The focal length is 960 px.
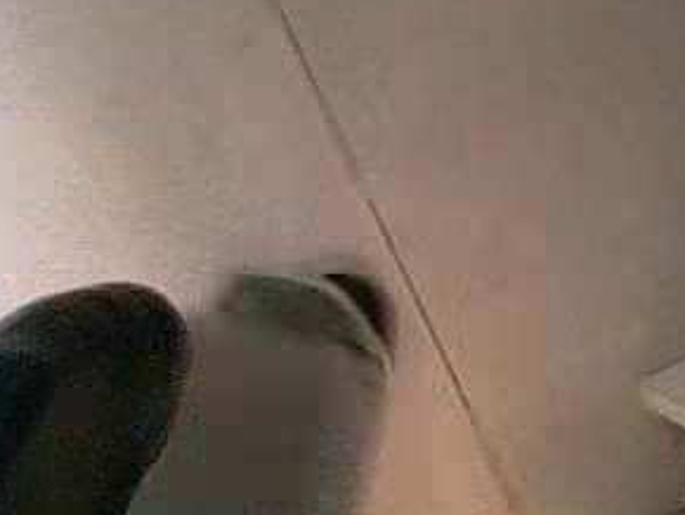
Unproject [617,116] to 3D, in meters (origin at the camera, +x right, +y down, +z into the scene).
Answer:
(0.181, -0.092, 0.615)

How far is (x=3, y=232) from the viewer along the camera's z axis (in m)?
0.627

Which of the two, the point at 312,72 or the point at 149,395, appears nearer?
the point at 149,395

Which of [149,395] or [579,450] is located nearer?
[149,395]

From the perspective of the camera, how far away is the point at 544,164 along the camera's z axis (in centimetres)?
61.6

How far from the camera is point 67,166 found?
2.050 feet

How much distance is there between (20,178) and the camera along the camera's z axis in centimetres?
62.6

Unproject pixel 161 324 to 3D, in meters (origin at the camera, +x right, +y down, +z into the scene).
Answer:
(-0.019, 0.007, 0.106)

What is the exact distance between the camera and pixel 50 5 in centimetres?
62.5

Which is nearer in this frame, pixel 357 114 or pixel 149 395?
pixel 149 395

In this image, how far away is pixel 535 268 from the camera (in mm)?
618

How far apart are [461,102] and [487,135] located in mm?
27

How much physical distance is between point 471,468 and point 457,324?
0.095 meters

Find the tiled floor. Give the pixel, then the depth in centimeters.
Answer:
(586, 22), 61.4 centimeters

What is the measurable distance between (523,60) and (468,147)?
0.221 ft

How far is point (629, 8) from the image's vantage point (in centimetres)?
61.4

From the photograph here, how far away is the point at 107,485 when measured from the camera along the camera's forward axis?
0.089 m

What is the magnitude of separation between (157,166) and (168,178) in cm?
1.1
